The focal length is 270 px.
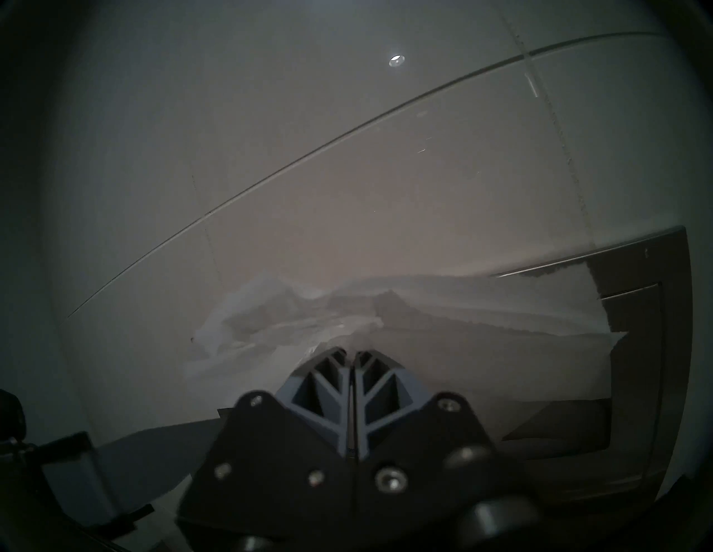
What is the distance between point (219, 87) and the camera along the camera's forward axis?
0.23 meters

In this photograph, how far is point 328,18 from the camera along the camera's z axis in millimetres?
175

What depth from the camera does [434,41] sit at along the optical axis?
0.15 m

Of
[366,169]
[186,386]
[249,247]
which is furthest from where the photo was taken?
[186,386]

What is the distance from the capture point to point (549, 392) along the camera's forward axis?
15.4cm

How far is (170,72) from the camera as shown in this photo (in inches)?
10.25

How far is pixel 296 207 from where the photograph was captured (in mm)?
215

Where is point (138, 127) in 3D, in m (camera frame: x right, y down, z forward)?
(-0.280, -0.193, 0.302)

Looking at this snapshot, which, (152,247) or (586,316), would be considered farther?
(152,247)

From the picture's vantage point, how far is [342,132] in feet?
0.62

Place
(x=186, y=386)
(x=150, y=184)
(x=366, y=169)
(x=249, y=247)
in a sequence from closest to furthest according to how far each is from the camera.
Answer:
(x=366, y=169) → (x=249, y=247) → (x=150, y=184) → (x=186, y=386)

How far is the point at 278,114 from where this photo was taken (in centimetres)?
20.7

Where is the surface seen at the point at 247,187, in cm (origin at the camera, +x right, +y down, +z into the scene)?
(-9.3, -7.7, 23.4)

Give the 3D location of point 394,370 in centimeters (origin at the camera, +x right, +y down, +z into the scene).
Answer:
(1.6, 3.5, 9.7)

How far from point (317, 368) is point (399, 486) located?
0.181ft

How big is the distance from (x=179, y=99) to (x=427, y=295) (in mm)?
325

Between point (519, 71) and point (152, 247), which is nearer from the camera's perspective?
point (519, 71)

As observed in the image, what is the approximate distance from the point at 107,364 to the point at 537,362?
739 mm

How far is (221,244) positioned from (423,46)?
23.7 cm

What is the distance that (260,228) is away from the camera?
9.24 inches

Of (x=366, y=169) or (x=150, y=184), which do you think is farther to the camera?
(x=150, y=184)

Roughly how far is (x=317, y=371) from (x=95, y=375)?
832 mm

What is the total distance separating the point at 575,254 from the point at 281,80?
0.24m
